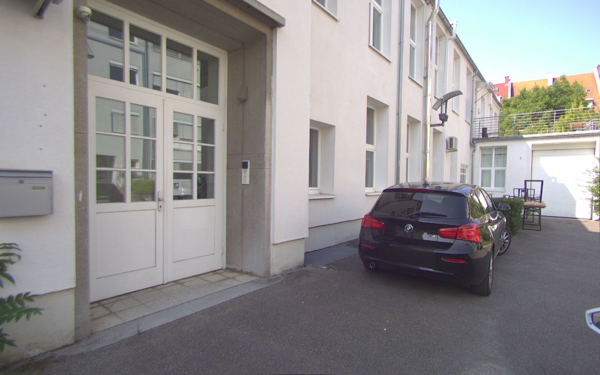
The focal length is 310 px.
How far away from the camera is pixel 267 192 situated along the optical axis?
4.40 m

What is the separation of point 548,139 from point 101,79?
19.1m

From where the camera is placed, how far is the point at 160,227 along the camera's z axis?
397cm

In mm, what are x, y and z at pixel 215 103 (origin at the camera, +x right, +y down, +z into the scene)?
(-1301, -1247, 4631)

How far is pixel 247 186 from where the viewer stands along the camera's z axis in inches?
175

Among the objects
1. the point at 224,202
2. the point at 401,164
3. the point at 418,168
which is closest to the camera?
the point at 224,202

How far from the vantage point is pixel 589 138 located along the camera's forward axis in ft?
48.8

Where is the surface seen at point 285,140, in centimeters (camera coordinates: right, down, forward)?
(-25, -70, 457)

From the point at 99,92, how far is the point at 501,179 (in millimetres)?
19194

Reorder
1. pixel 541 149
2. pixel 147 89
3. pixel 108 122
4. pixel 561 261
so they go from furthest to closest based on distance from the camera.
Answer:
pixel 541 149 → pixel 108 122 → pixel 561 261 → pixel 147 89

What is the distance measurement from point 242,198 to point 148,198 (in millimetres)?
1254

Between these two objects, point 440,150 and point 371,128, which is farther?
point 440,150

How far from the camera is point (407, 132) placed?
11.1 m

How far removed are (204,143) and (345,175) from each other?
3559mm

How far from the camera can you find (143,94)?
3747mm

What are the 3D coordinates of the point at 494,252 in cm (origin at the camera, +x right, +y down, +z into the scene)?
(388, 123, 621)

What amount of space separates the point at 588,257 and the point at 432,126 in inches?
287

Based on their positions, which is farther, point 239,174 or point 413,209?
point 239,174

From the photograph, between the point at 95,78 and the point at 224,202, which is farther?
the point at 224,202

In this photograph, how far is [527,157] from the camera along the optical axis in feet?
53.4

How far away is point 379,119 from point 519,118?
39.0 metres

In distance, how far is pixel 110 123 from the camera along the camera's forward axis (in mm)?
7057

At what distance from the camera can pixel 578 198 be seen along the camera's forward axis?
15428mm
